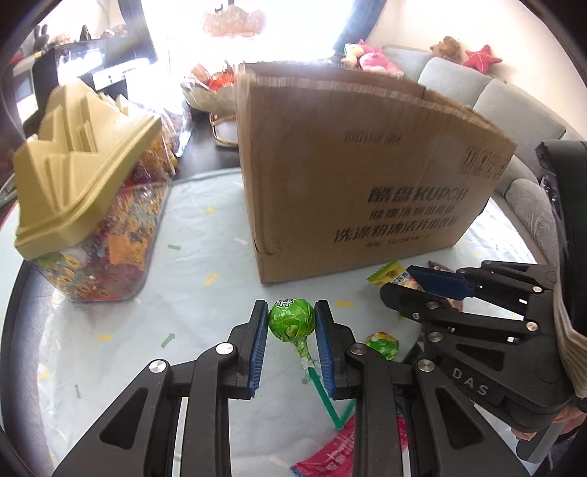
Q1. Estimate how far from the lens the point at (247,356) is. Roughly is fine. Use a full sentence.
A1. The range from the camera to the point at (247,356) is 8 centimetres.

Q2. Of the two, the point at (219,342) and the point at (294,341), which one is farther back? Use a full sentence.
A2. Comparing how far the point at (219,342) and the point at (294,341) are from the camera, the farther is the point at (219,342).

Q3. Depth to the point at (323,263), please. Roughly is fine. Use a full sentence.
A3. The photo places the point at (323,263) at a depth of 17 centimetres.

Q4. Can you estimate how far the point at (323,263) is from the point at (244,321)? Roughly is fine. Use a full sentence.
A4. Measured in 3D, the distance from the point at (244,321) to the point at (323,263) is 7 centimetres.

Q5. camera to the point at (369,245) distance pls
Roughly is fine. Use a full sentence.
A5. The z-distance from the camera to the point at (369,245) is 17 centimetres.

Q6. Estimate depth: the point at (392,221). Roughly is fine. Use a full sentence.
A6. The depth at the point at (392,221) is 15 centimetres.

Q7. Let me know the depth of the point at (244,321). Roughly is fine. Use a full sentence.
A7. In this image, the depth of the point at (244,321) is roughly 16 centimetres.

